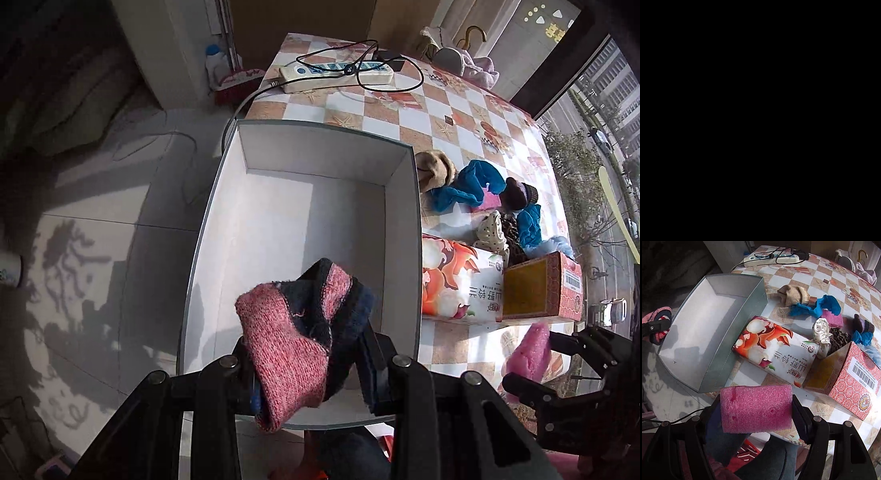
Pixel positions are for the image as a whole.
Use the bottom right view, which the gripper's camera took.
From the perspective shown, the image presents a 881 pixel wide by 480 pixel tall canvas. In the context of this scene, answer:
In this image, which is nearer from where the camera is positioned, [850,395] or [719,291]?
[850,395]

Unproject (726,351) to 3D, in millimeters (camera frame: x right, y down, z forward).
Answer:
(-69, -19, 218)

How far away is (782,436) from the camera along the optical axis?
0.747 ft

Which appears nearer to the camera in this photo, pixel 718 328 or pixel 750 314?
pixel 750 314

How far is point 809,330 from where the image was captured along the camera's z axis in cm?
27.1

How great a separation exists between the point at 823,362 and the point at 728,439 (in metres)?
0.363

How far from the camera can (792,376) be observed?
7.70 inches

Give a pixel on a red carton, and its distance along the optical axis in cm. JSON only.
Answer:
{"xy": [853, 381], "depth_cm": 9.9}

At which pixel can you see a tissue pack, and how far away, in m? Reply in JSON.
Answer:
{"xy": [774, 351], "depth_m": 0.207}

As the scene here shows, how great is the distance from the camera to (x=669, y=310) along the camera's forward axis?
12.7 centimetres

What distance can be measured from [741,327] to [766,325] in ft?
0.178

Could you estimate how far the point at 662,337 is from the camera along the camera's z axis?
134 millimetres

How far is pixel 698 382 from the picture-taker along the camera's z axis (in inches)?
9.37

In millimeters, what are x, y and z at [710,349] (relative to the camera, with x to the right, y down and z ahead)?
(-145, -33, 300)

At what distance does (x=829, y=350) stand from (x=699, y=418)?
0.247m

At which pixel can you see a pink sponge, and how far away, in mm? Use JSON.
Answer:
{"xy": [756, 408], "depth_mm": 96}

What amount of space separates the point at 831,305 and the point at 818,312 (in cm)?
5.8

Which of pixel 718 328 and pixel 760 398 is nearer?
pixel 760 398

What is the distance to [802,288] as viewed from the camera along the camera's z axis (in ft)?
0.809

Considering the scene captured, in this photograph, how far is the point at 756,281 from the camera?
0.232 metres
